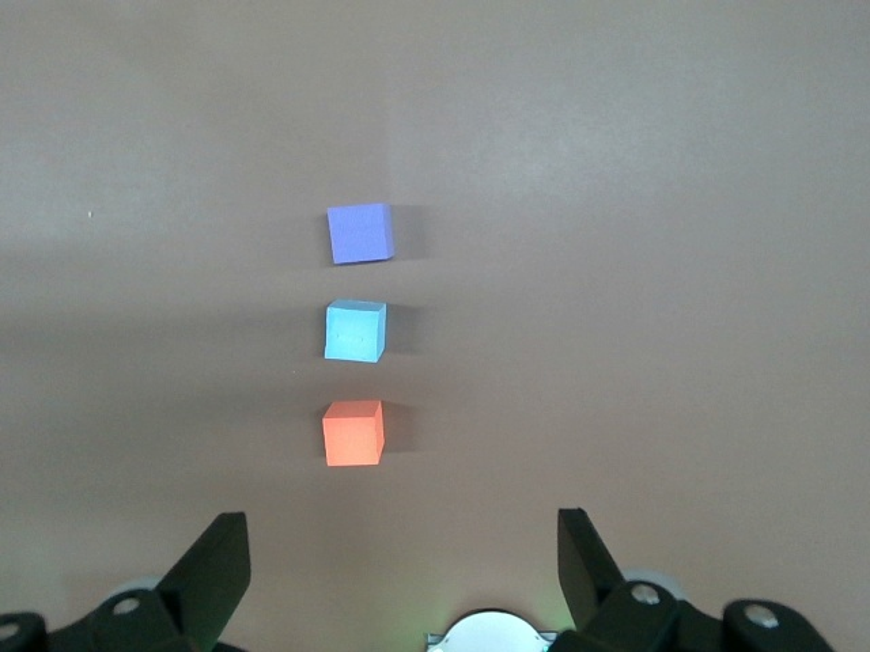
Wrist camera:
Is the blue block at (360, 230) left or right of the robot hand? Left.
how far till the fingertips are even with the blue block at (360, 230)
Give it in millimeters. About 427 millimeters.
